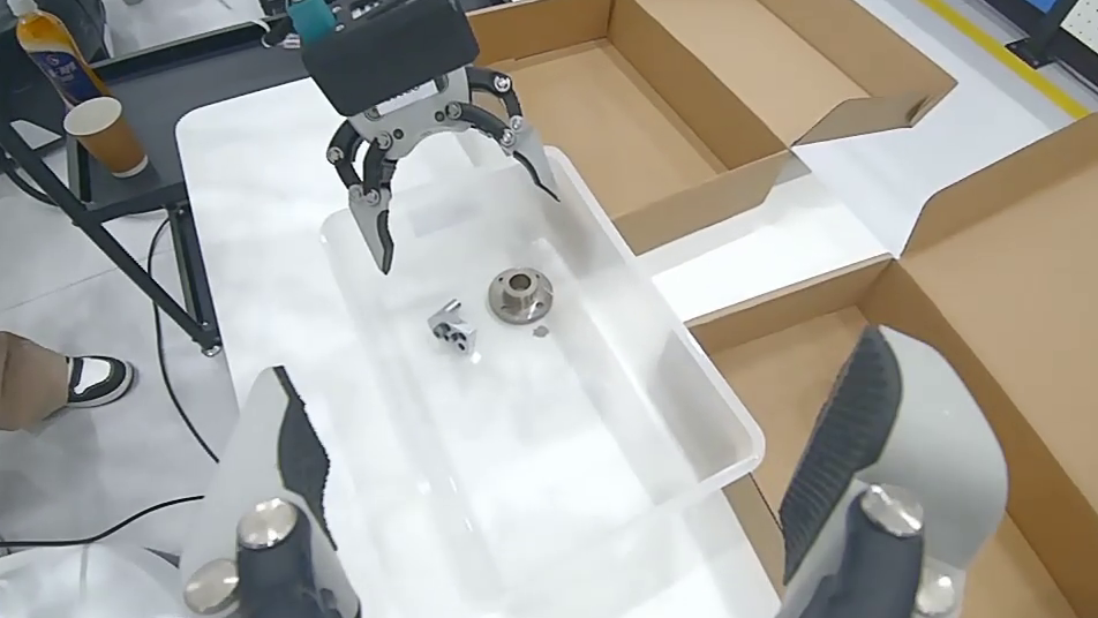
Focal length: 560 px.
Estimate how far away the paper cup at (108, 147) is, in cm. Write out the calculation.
Real span ≈ 11.1 cm
Edges: (85, 102), (123, 177)
Apparent span = sqrt((123 - 85)^2 + (177 - 102)^2) = 84 px
Depth = focal length * real span / apparent span = 560 * 11.1 / 84 = 74.0 cm
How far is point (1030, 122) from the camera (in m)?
1.550
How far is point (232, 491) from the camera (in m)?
0.087
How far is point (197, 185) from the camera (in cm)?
52.5
